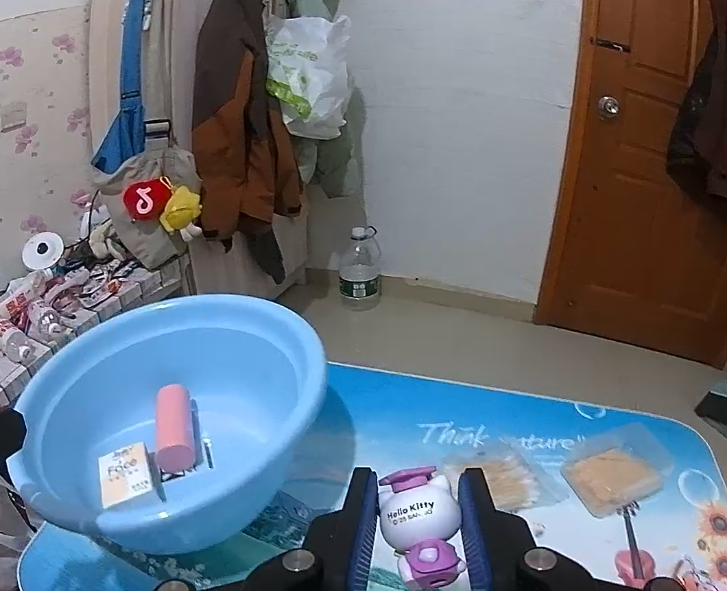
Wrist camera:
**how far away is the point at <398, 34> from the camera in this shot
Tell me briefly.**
It's about 1.335 meters away.

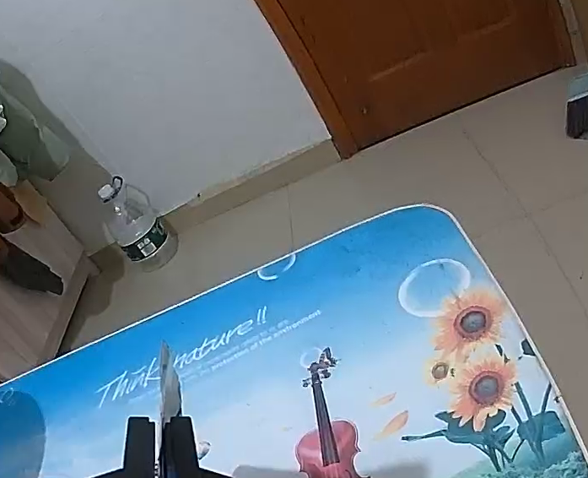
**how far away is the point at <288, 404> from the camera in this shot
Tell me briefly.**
It's about 0.301 meters away.

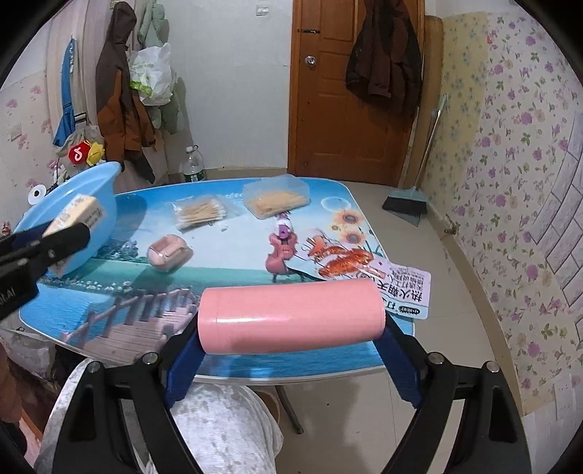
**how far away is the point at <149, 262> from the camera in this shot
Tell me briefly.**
It's about 0.221 meters away.

